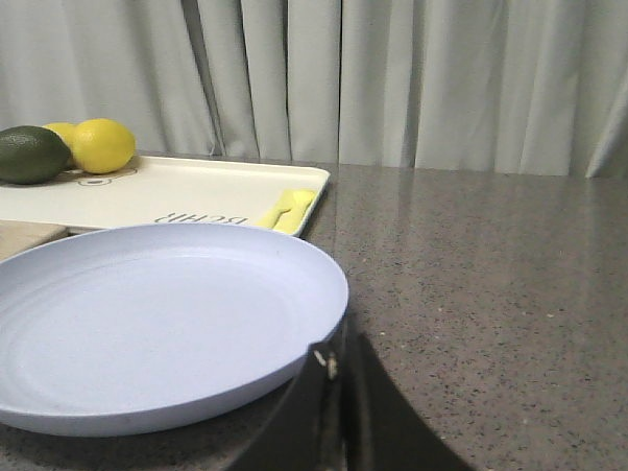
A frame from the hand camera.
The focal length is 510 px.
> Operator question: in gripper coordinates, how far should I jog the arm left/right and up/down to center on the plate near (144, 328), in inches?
4.7 inches left and 3.7 inches down
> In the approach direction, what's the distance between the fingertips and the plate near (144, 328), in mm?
182 millimeters
